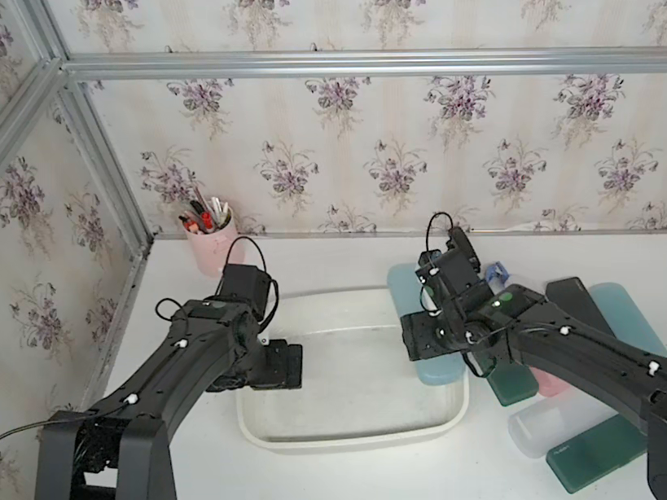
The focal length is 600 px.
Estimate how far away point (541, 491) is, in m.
0.892
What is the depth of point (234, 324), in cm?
64.9
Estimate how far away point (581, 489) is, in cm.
89.0
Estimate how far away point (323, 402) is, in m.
0.985
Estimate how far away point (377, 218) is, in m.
1.236
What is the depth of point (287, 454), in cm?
93.0
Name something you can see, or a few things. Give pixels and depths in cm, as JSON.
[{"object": "pens in cup", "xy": [198, 218], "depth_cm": 109.6}, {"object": "dark green pencil case front", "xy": [580, 462], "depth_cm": 90.9}]
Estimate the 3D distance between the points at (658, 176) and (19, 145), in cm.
109.8
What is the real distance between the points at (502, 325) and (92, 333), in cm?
81.4
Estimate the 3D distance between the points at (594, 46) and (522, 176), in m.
0.279
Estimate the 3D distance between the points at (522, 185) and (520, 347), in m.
0.630
